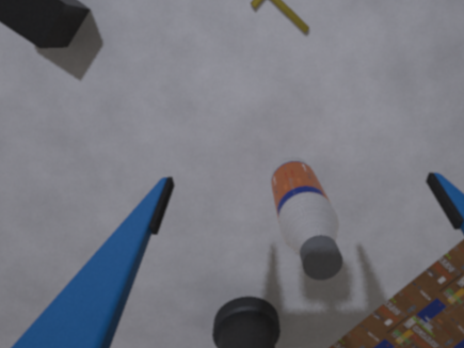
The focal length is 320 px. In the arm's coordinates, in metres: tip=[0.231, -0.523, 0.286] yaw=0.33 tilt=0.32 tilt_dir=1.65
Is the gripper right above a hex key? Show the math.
Hex key: at (280, 4)
Spot straight below the gripper: (262, 87)
Gap right in the picture ≈ 0.020 m
Gap up in the picture ≈ 0.083 m
Picture right, in the arm's axes = (cos(yaw), sin(yaw)) = (cos(0.33), sin(0.33)) = (0.946, 0.324)
Picture up, in the arm's axes = (-sin(yaw), cos(yaw)) = (-0.324, 0.946)
Move = gap right · picture right + gap up · picture up = 0.020 · (0.946, 0.324) + 0.083 · (-0.324, 0.946) = (-0.008, 0.085) m
Goal = tip + move = (0.231, -0.523) + (-0.008, 0.085) = (0.223, -0.438) m
Distance to move = √((-0.008)² + 0.085²) = 0.085 m
Lined up (within 0.02 m)? 0.085 ≥ 0.02, so no
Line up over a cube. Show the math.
Cube: at (37, 10)
Spot straight below the gripper: (262, 87)
Gap right in the picture ≈ -0.188 m
Gap up in the picture ≈ 0.076 m
Picture right, in the arm's axes = (cos(yaw), sin(yaw)) = (cos(0.33), sin(0.33)) = (0.946, 0.324)
Picture up, in the arm's axes = (-sin(yaw), cos(yaw)) = (-0.324, 0.946)
Move = gap right · picture right + gap up · picture up = -0.188 · (0.946, 0.324) + 0.076 · (-0.324, 0.946) = (-0.202, 0.011) m
Goal = tip + move = (0.231, -0.523) + (-0.202, 0.011) = (0.029, -0.512) m
Distance to move = √((-0.202)² + 0.011²) = 0.202 m
Lined up already (within 0.02 m)? 0.202 ≥ 0.02, so no
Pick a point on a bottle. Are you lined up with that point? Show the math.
Bottle: at (306, 218)
Spot straight below the gripper: (262, 87)
Gap right in the picture ≈ 0.027 m
Gap up in the picture ≈ -0.088 m
Picture right, in the arm's axes = (cos(yaw), sin(yaw)) = (cos(0.33), sin(0.33)) = (0.946, 0.324)
Picture up, in the arm's axes = (-sin(yaw), cos(yaw)) = (-0.324, 0.946)
Move = gap right · picture right + gap up · picture up = 0.027 · (0.946, 0.324) + (-0.088) · (-0.324, 0.946) = (0.054, -0.074) m
Goal = tip + move = (0.231, -0.523) + (0.054, -0.074) = (0.285, -0.597) m
Distance to move = √(0.054² + (-0.074)²) = 0.092 m
Lined up (within 0.02 m)? 0.092 ≥ 0.02, so no
